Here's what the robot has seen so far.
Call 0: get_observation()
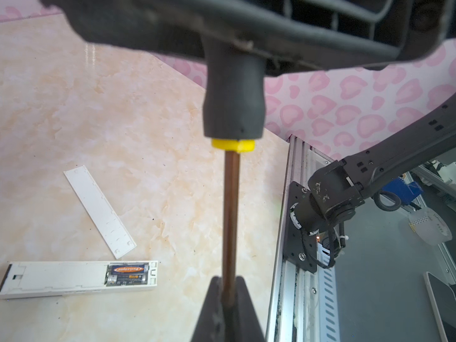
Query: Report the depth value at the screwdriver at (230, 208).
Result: about 7.5 centimetres
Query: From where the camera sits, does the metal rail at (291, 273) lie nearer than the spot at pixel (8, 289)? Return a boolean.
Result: false
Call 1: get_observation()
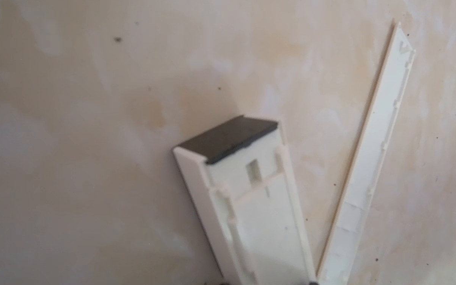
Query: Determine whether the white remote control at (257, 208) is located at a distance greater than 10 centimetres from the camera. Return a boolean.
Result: false
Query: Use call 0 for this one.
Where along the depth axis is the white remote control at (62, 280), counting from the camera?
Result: about 22.9 centimetres
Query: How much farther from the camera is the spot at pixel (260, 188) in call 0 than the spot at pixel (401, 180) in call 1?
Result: 31.2 centimetres
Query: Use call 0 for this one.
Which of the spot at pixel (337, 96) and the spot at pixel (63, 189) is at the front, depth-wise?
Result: the spot at pixel (63, 189)
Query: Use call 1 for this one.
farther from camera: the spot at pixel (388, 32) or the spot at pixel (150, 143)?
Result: the spot at pixel (388, 32)
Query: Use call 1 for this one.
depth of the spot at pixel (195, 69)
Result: about 8.4 centimetres
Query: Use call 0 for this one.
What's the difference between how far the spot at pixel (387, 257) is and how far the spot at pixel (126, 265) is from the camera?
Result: about 26.5 centimetres
